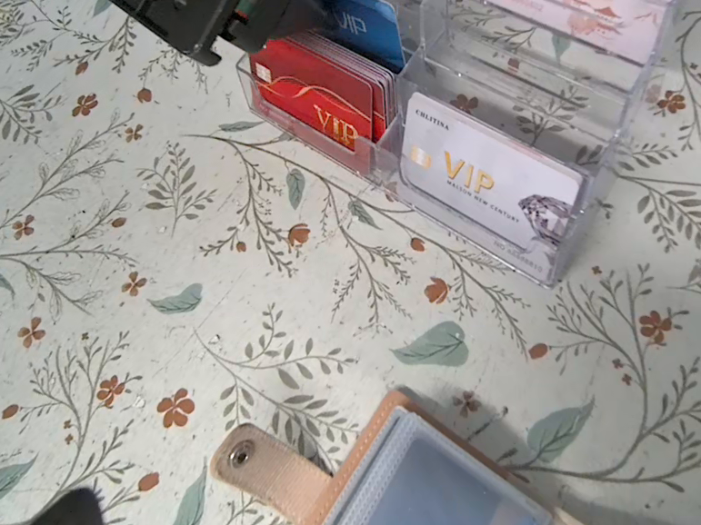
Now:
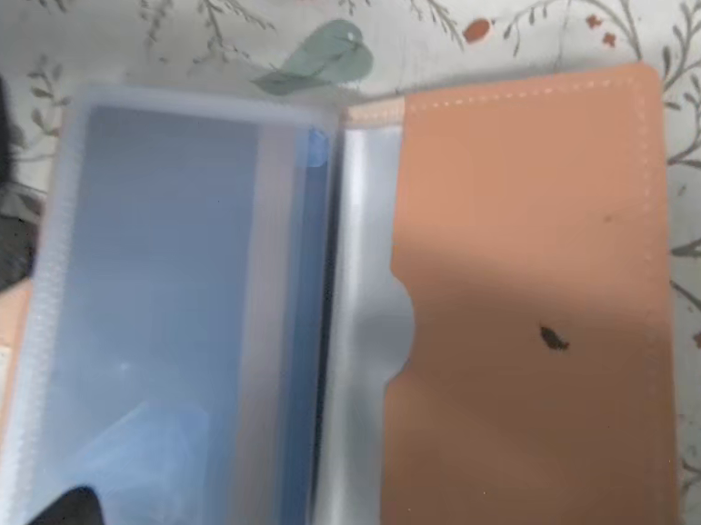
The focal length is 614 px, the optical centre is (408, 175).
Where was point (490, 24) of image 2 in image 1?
[548, 348]
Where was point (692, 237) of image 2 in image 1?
out of view
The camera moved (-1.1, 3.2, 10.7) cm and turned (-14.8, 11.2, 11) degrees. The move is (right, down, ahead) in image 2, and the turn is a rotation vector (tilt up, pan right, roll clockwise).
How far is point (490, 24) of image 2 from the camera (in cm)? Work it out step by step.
Match in image 1: (548, 348)
Lens distortion: small, but non-square pixels can throw off triangulation
Depth by eye ~ 17.5 cm
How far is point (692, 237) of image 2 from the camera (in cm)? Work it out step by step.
Match in image 1: out of view, so can't triangulate
Depth by eye ~ 15.8 cm
